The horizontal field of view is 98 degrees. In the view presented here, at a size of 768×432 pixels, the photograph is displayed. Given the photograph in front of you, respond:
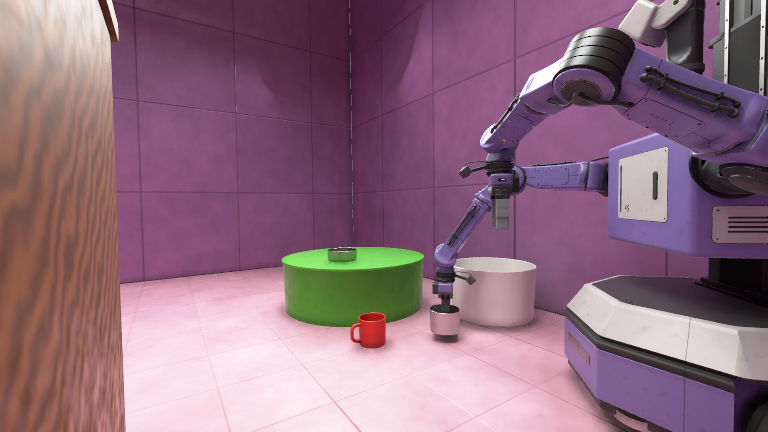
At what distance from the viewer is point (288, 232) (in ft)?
8.35

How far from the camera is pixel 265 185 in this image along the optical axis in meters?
2.44

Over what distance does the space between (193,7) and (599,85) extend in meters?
2.57

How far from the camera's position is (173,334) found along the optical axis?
1.20 metres

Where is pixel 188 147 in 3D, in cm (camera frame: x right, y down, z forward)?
(-126.8, -44.4, 217.5)

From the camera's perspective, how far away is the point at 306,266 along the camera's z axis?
1307 mm

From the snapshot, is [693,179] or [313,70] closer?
[693,179]

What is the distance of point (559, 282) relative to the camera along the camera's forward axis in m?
1.36

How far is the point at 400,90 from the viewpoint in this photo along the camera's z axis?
7.290ft

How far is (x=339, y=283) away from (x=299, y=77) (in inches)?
75.65

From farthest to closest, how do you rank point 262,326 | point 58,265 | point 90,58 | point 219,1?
point 219,1 → point 262,326 → point 90,58 → point 58,265

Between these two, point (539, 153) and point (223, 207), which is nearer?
point (539, 153)

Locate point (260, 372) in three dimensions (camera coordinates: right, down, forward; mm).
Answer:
(-339, 429, 919)

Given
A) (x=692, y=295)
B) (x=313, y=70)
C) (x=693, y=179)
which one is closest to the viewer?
(x=693, y=179)

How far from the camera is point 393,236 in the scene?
92.13 inches

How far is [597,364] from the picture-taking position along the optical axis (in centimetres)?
68.0

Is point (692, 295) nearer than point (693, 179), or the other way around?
point (693, 179)

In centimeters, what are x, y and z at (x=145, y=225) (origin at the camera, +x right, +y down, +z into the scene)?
(-146.5, 5.8, 206.0)

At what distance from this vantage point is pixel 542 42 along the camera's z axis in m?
1.39

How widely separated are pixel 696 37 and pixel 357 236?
2.33 metres

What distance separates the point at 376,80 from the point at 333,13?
764 millimetres

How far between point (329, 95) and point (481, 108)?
1.46m

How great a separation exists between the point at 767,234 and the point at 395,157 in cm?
187.1
